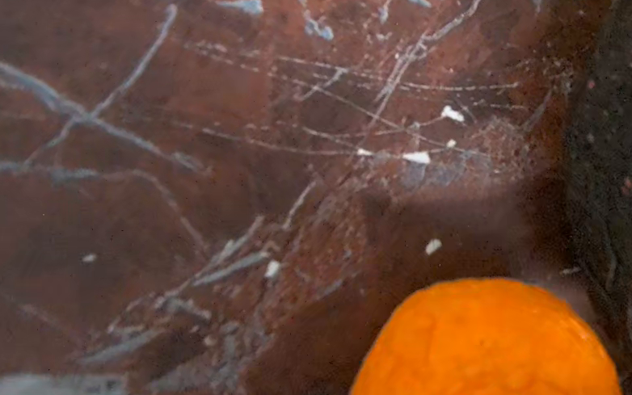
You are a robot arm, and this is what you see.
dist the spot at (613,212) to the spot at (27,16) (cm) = 10.2
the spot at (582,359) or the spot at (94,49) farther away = spot at (94,49)
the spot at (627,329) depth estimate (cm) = 8.6
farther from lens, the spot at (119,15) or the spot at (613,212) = spot at (119,15)
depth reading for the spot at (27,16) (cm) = 10.4
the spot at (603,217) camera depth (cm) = 8.7
